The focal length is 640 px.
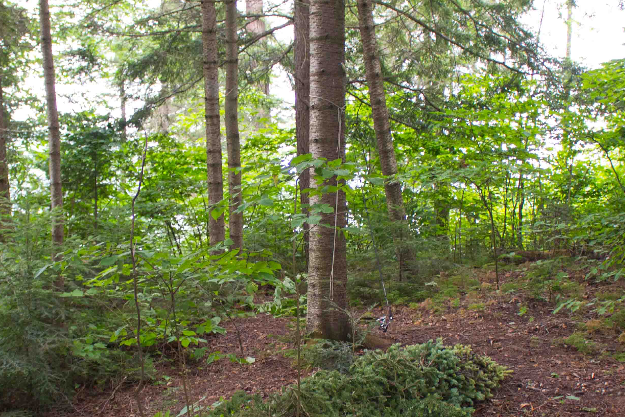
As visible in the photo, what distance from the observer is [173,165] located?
11404mm

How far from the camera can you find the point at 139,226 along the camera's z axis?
4.17 metres

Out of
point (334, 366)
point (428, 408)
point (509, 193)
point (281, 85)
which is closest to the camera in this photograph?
point (428, 408)

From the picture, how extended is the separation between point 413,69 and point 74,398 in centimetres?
673

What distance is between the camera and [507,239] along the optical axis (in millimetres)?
10405

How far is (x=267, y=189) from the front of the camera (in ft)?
11.2

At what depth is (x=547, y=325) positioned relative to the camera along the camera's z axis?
622 centimetres

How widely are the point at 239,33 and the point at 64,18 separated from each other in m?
2.90

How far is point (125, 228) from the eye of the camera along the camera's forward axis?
5.30 m

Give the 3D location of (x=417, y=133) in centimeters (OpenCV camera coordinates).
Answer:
(152, -105, 963)

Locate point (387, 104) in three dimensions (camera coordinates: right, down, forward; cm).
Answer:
(108, -148, 967)

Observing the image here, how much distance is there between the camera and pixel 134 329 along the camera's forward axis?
389cm

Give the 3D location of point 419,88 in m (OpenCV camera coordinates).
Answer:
(1.51, -1.66, 9.45)

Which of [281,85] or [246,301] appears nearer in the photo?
[246,301]

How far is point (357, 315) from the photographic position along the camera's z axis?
6.40 metres

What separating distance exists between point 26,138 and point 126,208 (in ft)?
13.5

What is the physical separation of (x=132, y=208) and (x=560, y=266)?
668cm

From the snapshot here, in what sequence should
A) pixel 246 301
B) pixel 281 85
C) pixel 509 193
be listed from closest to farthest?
pixel 246 301
pixel 509 193
pixel 281 85

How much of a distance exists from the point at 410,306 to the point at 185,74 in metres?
4.81

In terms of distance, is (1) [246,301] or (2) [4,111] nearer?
(1) [246,301]

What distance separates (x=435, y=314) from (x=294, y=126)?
5628 mm

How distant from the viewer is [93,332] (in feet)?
18.5
